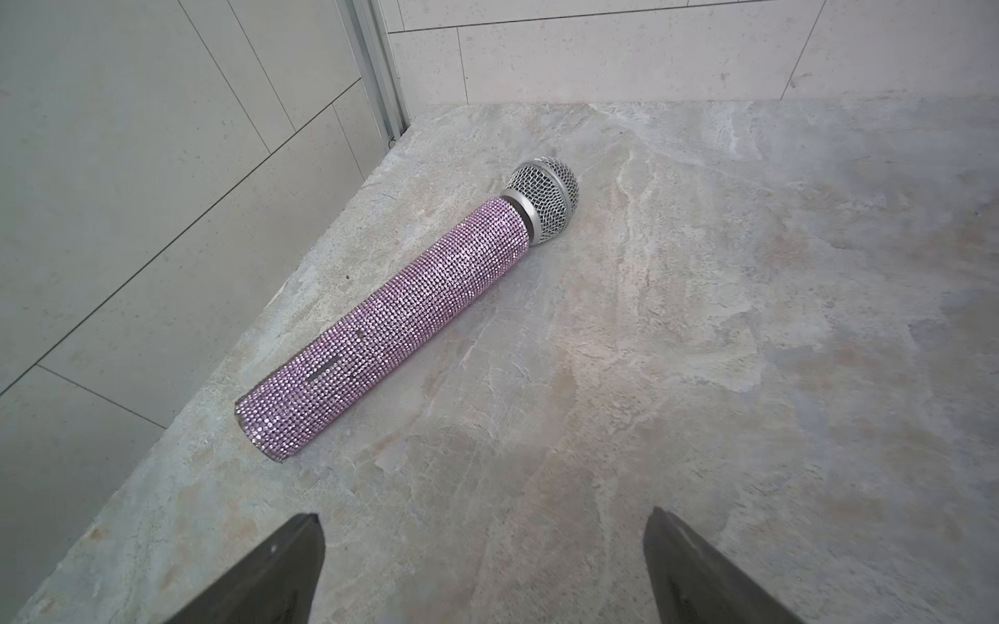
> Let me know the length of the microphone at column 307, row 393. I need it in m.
0.224 m
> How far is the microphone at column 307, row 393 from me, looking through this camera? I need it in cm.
17.0 cm
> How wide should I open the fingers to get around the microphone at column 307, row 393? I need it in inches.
1.4 in
